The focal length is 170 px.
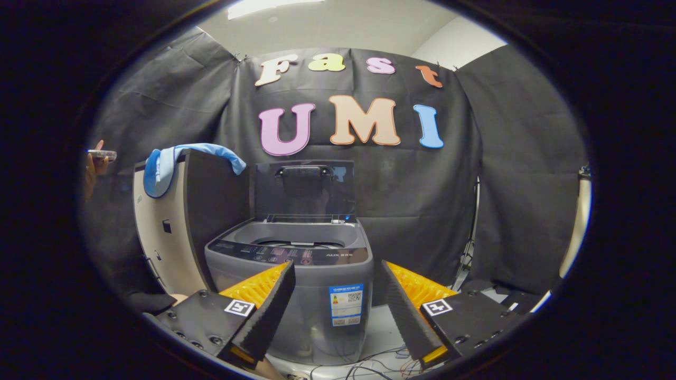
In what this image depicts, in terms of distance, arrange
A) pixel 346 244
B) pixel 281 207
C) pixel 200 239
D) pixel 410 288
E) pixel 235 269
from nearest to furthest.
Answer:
pixel 410 288 → pixel 235 269 → pixel 200 239 → pixel 346 244 → pixel 281 207

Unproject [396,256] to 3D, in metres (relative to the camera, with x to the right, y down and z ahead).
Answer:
(0.260, 0.325, 0.754)

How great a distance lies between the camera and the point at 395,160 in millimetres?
733

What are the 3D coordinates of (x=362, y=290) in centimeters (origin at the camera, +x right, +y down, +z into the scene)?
(3.6, 18.9, 26.1)

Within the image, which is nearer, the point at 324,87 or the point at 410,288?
the point at 410,288

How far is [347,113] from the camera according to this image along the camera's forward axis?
69.4cm

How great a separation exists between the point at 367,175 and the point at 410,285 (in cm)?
66.1

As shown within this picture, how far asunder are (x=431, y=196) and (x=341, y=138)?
20.29 inches

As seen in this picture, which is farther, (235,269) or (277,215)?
(277,215)

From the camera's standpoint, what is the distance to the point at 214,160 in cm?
34.4

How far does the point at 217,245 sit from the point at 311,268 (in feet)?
0.781

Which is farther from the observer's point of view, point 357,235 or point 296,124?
point 296,124

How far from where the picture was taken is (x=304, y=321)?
0.238 metres

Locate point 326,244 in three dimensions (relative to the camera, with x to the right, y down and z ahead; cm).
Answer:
(-4.9, 17.5, 53.8)

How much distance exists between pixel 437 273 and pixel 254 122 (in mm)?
1362

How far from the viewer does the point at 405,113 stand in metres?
0.723

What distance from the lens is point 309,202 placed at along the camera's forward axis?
56.8cm

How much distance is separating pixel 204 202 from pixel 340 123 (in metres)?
0.634

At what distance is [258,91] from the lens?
70.9cm

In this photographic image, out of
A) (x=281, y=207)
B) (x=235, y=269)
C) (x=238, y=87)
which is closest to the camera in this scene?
(x=235, y=269)

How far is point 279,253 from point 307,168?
329 mm

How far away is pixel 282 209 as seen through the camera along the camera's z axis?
57.2 cm

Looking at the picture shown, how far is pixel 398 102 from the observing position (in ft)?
2.356
